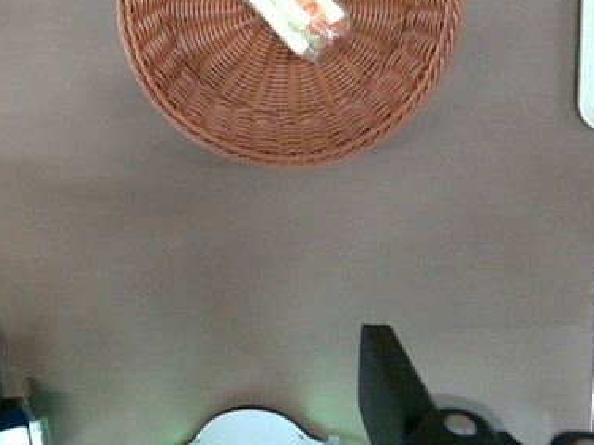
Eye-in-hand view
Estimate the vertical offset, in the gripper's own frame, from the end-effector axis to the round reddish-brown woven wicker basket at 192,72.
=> Up by 4 centimetres.
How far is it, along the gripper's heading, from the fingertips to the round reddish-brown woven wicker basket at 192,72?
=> 44 centimetres.
